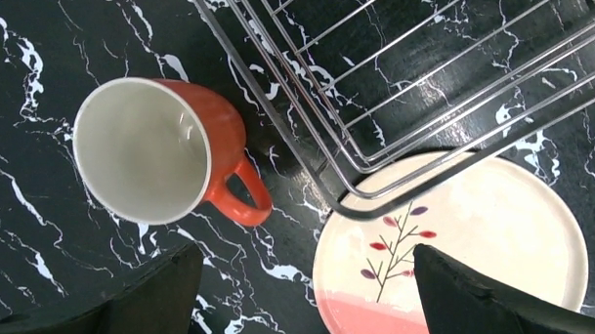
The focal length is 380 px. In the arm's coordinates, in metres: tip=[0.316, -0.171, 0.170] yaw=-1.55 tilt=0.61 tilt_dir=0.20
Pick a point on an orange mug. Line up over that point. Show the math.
Orange mug: pixel (156, 153)
Where the gripper would land: (336, 172)
Error right in the image: about -0.128 m
Error up in the image: about 0.017 m
Image right, in the arm's axes = (cos(yaw), sin(yaw)) = (cos(-1.55), sin(-1.55)) = (0.021, -1.000)
Image up, in the arm's axes = (-sin(yaw), cos(yaw)) = (1.000, 0.021)
Move = error right * image right + error up * image up = -0.128 * (0.021, -1.000) + 0.017 * (1.000, 0.021) = (0.014, 0.128) m
Goal = tip + move = (0.316, -0.171) + (0.014, 0.128) = (0.330, -0.043) m
Length of the move = sqrt(0.014^2 + 0.128^2) = 0.129 m
Lined up already (within 0.02 m)? 0.129 >= 0.02, so no
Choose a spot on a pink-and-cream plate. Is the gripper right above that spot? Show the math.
Pink-and-cream plate: pixel (495, 229)
Where the gripper would land: (336, 172)
Error right in the image: about 0.123 m
Error up in the image: about -0.039 m
Image right, in the arm's axes = (cos(yaw), sin(yaw)) = (cos(-1.55), sin(-1.55)) = (0.021, -1.000)
Image up, in the arm's axes = (-sin(yaw), cos(yaw)) = (1.000, 0.021)
Move = error right * image right + error up * image up = 0.123 * (0.021, -1.000) + (-0.039) * (1.000, 0.021) = (-0.036, -0.124) m
Goal = tip + move = (0.316, -0.171) + (-0.036, -0.124) = (0.280, -0.295) m
Length of the move = sqrt((-0.036)^2 + (-0.124)^2) = 0.129 m
Lined up (within 0.02 m)? 0.129 >= 0.02, so no
